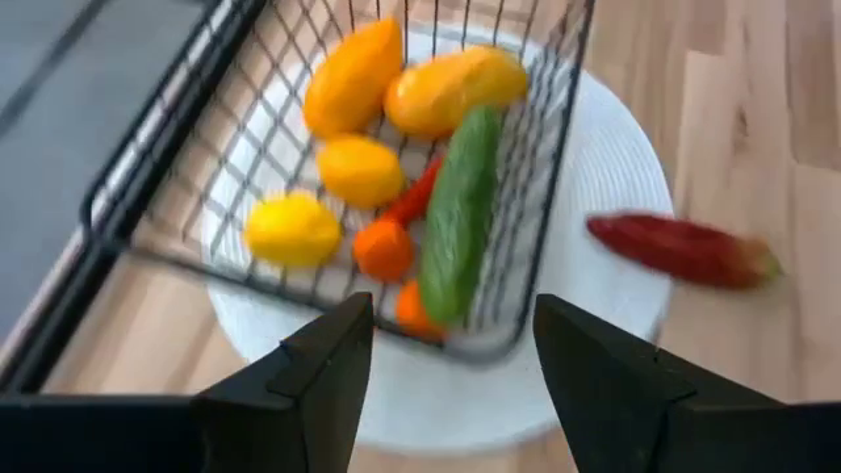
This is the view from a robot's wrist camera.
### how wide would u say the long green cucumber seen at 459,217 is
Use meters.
0.042

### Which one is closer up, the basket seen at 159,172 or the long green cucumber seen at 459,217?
long green cucumber

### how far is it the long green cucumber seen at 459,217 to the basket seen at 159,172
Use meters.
0.248

